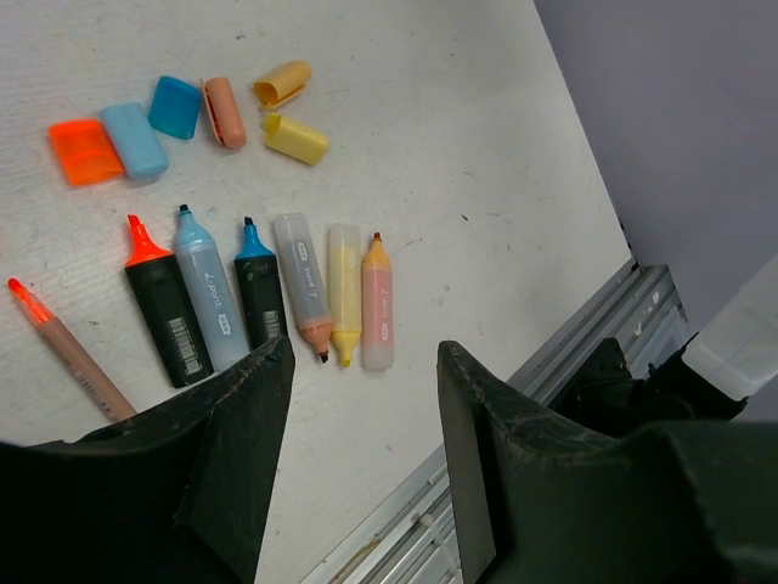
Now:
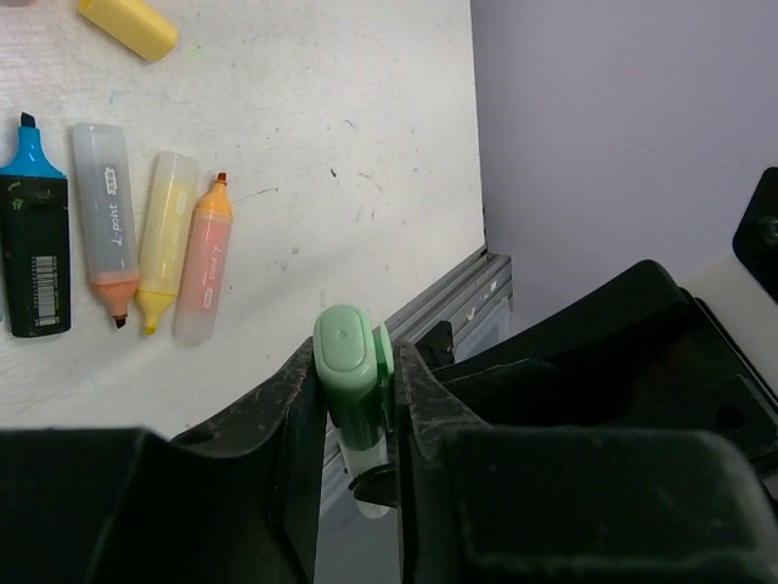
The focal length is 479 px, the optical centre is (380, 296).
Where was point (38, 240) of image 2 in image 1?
[265, 300]
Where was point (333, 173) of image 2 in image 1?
[464, 217]
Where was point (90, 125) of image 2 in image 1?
[284, 216]
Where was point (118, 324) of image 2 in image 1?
[323, 359]
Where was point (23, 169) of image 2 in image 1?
[250, 253]
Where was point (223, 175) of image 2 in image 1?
[377, 234]
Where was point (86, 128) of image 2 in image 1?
[282, 218]
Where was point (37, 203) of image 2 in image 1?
[261, 274]
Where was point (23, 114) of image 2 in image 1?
[245, 218]
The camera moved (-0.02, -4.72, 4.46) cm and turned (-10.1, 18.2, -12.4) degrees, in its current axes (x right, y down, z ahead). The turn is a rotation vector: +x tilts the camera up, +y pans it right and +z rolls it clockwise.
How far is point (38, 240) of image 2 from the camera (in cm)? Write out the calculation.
Same point in image 1: (265, 300)
Lens distortion: small
Corrected for the turn = (265, 300) rotated by (10.1, -18.2, 12.4) degrees = (93, 162)
Shift in y = 162 - 240 = -78 px
Pixels from centre = 162 - 296 = -134 px
Depth = (focal length * move down - pixels from centre * move ahead) / shift = (479 * (-4.72) - (-134) * 4.46) / (-78) = (-2260.88 - (-597.64)) / (-78) = -1663.24 / (-78) = 21.3 cm
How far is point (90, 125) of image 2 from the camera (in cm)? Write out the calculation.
Same point in image 1: (284, 216)
Lens distortion: small
Corrected for the turn = (284, 216) rotated by (10.1, -18.2, 12.4) degrees = (134, 68)
Shift in y = 68 - 125 = -57 px
Pixels from centre = 68 - 296 = -228 px
Depth = (focal length * move down - pixels from centre * move ahead) / shift = (479 * (-4.72) - (-228) * 4.46) / (-57) = (-2260.88 - (-1016.88)) / (-57) = -1244 / (-57) = 21.8 cm
